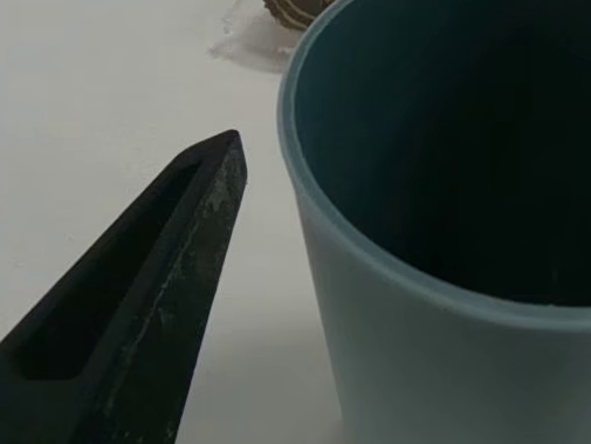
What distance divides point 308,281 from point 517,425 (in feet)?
0.37

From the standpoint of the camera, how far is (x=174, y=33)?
0.913 ft

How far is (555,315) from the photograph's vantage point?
0.07 meters

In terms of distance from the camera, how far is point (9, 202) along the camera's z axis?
9.29 inches

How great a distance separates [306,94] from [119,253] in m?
0.03

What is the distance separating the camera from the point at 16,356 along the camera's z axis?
0.09m

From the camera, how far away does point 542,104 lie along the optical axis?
5.15 inches

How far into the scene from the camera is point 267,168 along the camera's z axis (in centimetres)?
23.2

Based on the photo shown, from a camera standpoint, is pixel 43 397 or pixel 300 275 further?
pixel 300 275

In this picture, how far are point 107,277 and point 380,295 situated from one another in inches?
1.33

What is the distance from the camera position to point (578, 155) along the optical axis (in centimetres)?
13.3

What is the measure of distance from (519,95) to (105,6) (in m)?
0.20

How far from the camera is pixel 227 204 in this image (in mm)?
120

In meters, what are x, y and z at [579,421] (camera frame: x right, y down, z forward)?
(0.037, 0.026, 0.094)

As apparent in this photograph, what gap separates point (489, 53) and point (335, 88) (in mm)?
33

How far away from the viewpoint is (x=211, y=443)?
181 millimetres

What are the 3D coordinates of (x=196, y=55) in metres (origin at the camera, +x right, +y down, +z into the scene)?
(-0.033, -0.057, 0.269)

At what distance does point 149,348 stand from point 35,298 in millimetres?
134

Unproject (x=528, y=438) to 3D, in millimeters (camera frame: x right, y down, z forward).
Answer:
(31, 29, 99)
